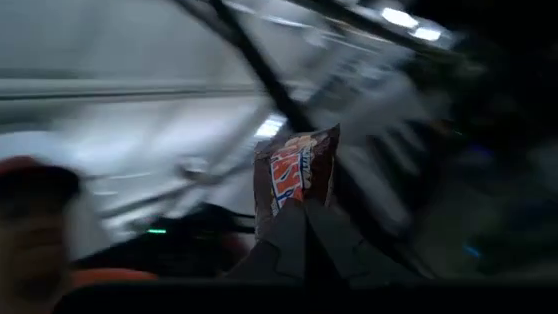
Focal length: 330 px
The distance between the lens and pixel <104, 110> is 10.9 ft.
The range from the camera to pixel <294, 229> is 0.3 ft.
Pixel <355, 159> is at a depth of 16.5 ft.
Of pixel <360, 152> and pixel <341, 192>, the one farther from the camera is pixel <360, 152>.
